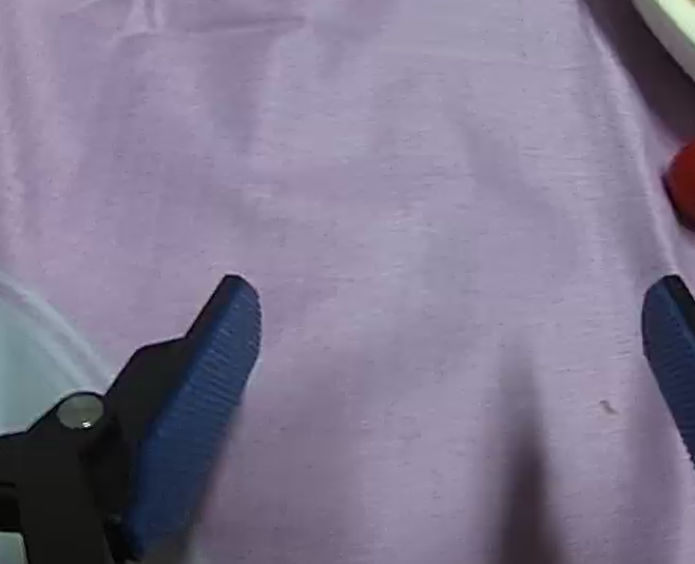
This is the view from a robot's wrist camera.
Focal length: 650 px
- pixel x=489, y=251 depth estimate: 18.1 cm
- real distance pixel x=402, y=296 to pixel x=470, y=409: 3.5 cm
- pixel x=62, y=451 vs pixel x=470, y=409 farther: pixel x=470, y=409
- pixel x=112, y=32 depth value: 20.0 cm
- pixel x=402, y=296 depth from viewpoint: 17.2 cm
